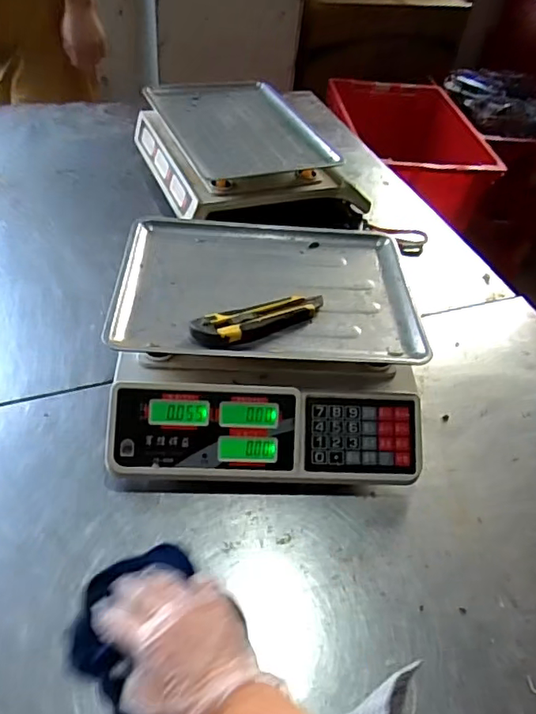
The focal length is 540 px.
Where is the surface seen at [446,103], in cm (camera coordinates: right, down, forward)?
(62.8, -89.6, 189.9)

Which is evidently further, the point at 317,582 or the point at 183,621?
the point at 317,582

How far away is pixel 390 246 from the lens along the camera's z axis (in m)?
0.701

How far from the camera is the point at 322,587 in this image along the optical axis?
0.502 m

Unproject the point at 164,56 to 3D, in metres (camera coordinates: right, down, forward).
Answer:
(-0.353, -1.022, 1.830)

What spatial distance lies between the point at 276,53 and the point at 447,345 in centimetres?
162.1

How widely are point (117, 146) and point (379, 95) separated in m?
1.292

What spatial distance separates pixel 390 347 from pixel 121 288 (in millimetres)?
297

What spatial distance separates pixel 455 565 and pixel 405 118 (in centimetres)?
185.5

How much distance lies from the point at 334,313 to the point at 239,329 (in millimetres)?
123

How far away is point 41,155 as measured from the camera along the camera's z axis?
1008 mm

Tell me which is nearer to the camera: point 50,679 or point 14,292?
point 50,679

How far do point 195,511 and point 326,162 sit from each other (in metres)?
0.584

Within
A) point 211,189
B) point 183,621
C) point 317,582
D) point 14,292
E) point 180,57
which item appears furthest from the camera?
point 180,57

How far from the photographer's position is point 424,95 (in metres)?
1.950

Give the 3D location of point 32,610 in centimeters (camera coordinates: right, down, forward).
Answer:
(-20.5, 22.1, 46.9)

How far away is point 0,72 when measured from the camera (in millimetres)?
1371

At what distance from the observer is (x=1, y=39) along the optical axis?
1.296 metres

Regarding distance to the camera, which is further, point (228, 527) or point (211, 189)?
point (211, 189)

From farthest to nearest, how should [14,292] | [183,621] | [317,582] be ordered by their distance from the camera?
[14,292] → [317,582] → [183,621]

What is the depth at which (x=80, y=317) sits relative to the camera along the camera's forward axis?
2.382ft

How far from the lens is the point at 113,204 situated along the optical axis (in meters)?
0.920

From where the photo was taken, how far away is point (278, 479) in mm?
553
